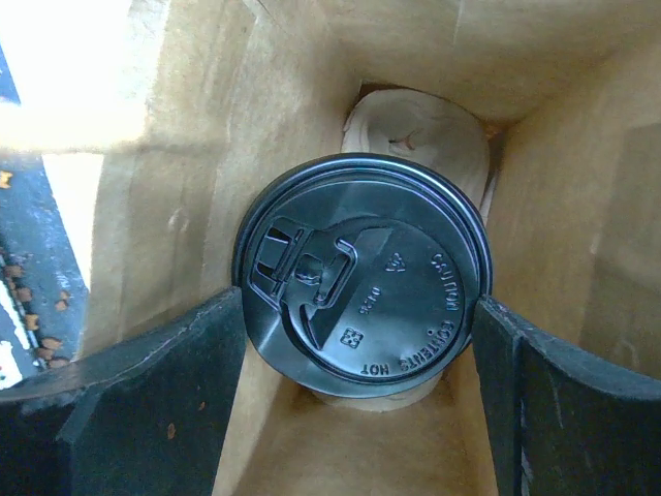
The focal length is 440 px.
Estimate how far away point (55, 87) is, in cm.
23.1
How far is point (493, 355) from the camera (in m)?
0.12
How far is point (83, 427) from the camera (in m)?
0.07
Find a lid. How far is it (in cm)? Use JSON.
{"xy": [360, 268], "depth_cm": 14.0}
